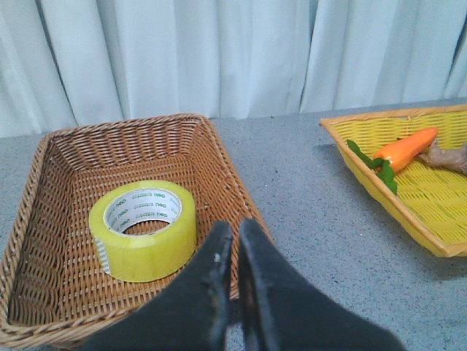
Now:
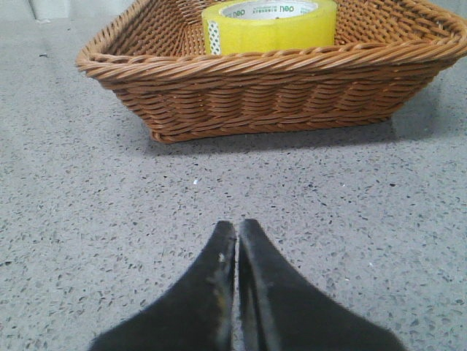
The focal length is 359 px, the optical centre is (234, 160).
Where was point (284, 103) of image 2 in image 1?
hidden
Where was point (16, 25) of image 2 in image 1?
out of view
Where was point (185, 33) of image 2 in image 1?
[74, 187]
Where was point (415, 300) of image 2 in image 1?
out of view
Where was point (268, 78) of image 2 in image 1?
hidden
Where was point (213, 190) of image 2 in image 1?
out of view
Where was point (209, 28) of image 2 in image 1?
[97, 246]
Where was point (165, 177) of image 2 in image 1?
out of view
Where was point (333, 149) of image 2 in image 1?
hidden
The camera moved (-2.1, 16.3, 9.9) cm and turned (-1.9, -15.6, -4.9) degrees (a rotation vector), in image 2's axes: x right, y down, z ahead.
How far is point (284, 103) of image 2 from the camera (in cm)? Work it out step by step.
In image 1: hidden, so can't triangulate
Depth ≈ 22.9 cm
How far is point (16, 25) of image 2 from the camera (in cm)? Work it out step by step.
In image 1: out of view, so can't triangulate
Depth ≈ 59.7 cm
